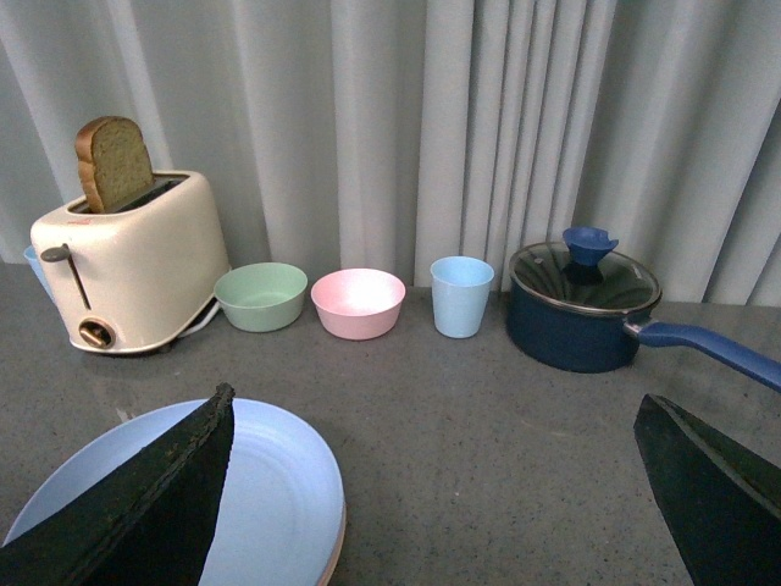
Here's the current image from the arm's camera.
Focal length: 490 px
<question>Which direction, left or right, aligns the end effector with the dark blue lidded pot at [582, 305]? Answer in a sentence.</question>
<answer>Relative to the end effector, the dark blue lidded pot at [582, 305] falls on the right.</answer>
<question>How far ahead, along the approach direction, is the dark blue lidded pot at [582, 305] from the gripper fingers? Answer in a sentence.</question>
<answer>Along where the gripper points, the separation between its tips and the dark blue lidded pot at [582, 305] is 14.0 in.</answer>
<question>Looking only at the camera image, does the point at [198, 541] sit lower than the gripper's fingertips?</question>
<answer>Yes.</answer>
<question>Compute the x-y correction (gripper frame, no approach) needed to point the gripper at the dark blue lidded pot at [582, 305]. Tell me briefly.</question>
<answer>Shift 7.4 in right and 7.4 in down.</answer>
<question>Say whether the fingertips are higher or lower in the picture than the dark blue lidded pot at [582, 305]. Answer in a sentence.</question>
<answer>The fingertips are lower in the picture.</answer>
